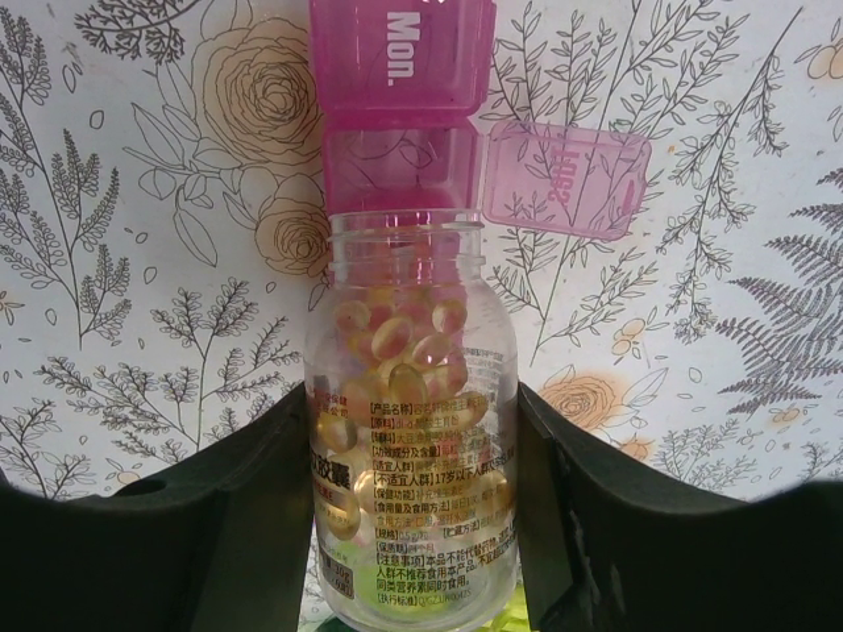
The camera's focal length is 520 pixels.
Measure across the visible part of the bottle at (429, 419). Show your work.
Physical span: about 4.7 cm
Opposite edges: (310, 421), (516, 419)
Span in the image = sqrt((516 - 310)^2 + (421 - 419)^2) = 206 px
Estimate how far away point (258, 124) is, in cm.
13.8
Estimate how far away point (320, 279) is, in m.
0.171
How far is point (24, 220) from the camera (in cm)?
14.5
